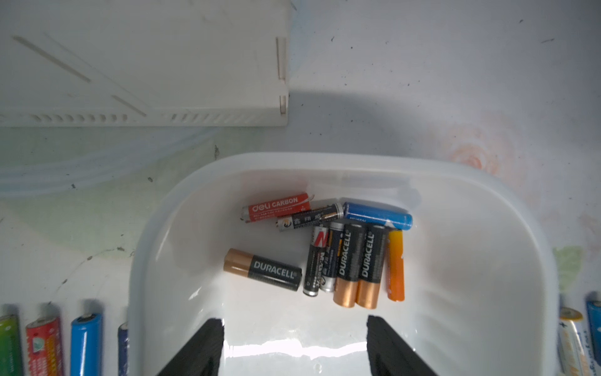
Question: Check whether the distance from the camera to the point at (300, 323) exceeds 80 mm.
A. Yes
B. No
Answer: A

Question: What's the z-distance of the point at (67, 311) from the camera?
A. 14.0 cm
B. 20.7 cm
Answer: A

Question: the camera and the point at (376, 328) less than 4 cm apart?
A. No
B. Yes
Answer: A

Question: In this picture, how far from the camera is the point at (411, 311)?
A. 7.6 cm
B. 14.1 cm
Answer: B

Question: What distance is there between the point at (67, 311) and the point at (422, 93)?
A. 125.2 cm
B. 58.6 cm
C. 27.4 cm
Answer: C

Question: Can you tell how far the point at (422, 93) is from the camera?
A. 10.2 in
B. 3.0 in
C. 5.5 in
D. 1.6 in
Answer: C

